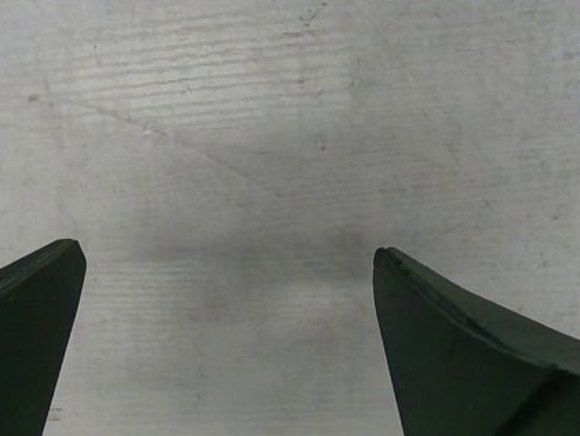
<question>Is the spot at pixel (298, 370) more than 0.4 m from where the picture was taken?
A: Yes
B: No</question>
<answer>B</answer>
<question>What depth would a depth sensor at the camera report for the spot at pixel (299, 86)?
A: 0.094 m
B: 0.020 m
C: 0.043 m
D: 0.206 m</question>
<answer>D</answer>
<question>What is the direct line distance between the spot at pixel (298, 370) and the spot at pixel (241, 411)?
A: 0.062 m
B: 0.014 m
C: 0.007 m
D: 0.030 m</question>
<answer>D</answer>
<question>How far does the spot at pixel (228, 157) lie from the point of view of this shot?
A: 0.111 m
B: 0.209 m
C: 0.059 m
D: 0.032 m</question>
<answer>B</answer>
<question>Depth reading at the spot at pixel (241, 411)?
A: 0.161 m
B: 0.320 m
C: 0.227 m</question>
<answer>C</answer>
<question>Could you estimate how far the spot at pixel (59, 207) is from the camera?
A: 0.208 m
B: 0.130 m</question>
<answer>A</answer>
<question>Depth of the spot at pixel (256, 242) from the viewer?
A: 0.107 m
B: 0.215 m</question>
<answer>B</answer>
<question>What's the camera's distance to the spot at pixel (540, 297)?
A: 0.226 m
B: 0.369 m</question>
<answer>A</answer>
